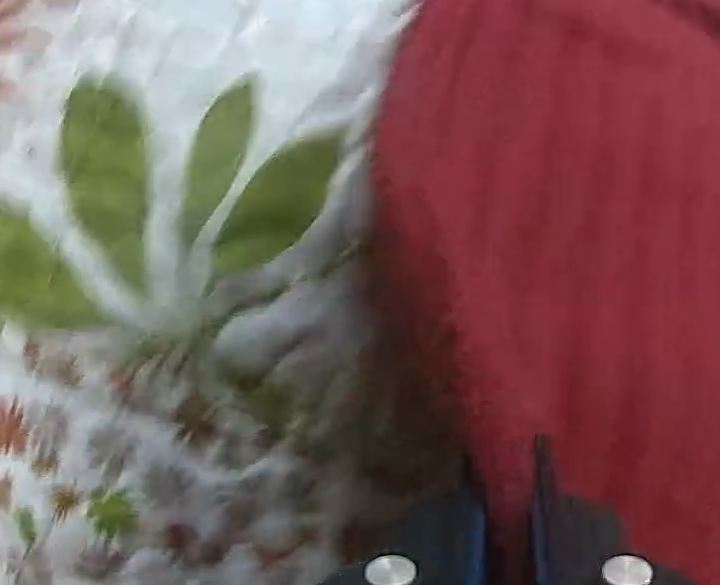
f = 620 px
So how far away from us is the spot at pixel (441, 290) in this picture? Tell me briefly.
Looks like 0.159 metres.
From where the camera stands, is the spot at pixel (134, 580) or the spot at pixel (574, 319) closer? Tell me briefly.
The spot at pixel (134, 580), it seems.
How do the spot at pixel (202, 518) and the spot at pixel (614, 416) compare, which is closer to the camera? Tell me briefly.
The spot at pixel (202, 518) is in front.
Along the viewing direction, how far away is the spot at pixel (488, 143)? Tell me briefly.
I'd estimate 0.192 metres.
How far do you reckon the spot at pixel (488, 143) is from the spot at pixel (614, 416)? Tell me briefly.
Somewhere around 0.096 metres.
If I drew a straight line from the spot at pixel (134, 580) to the spot at pixel (574, 319), how long would it be? Tell me briefly.
Around 0.147 metres.
What's the distance from my viewpoint to the spot at pixel (412, 269)? Tell me briefly.
It's 0.163 metres away.
